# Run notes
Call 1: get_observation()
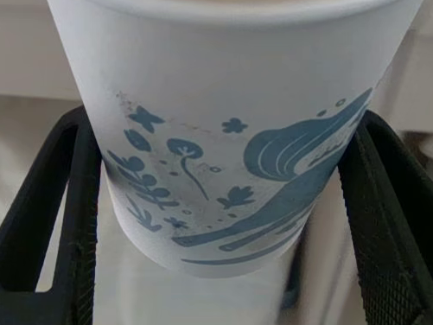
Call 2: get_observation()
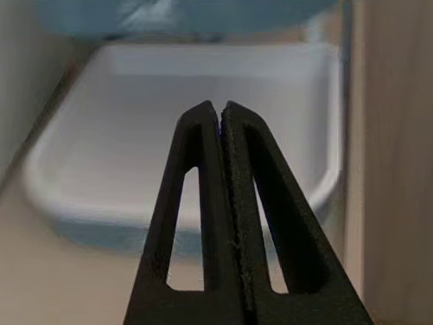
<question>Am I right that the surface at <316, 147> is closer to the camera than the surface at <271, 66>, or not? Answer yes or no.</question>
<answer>Yes.</answer>
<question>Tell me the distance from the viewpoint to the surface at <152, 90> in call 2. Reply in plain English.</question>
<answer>Seen from the camera, the surface at <152, 90> in call 2 lies at a depth of 810 mm.</answer>
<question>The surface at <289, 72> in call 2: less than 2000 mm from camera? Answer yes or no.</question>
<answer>Yes.</answer>
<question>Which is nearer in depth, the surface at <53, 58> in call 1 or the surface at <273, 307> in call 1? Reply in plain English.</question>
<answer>Comparing the surface at <53, 58> in call 1 and the surface at <273, 307> in call 1, the smaller distance from the camera belongs to the surface at <53, 58> in call 1.</answer>
